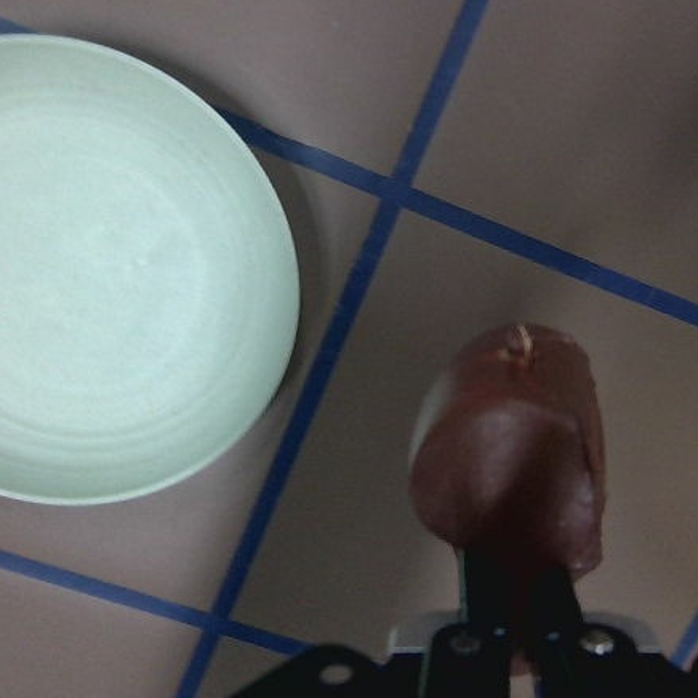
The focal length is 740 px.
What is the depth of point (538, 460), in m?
0.141
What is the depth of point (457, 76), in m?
0.325
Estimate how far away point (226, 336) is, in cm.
34.1
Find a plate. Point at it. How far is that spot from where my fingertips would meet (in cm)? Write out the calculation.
Where the fingertips would meet: pixel (508, 582), depth ≈ 16.0 cm
Plate: pixel (117, 293), depth ≈ 33.4 cm
Forward = object depth - fingertip depth = 33.4 - 16.0 = 17.4 cm
Right of the fingertips ≈ -16.4 cm
Down from the fingertips ≈ -6.7 cm
Distance = √(forward² + right² + down²) = √(17.4² + (-16.4)² + (-6.7)²) = 24.8 cm
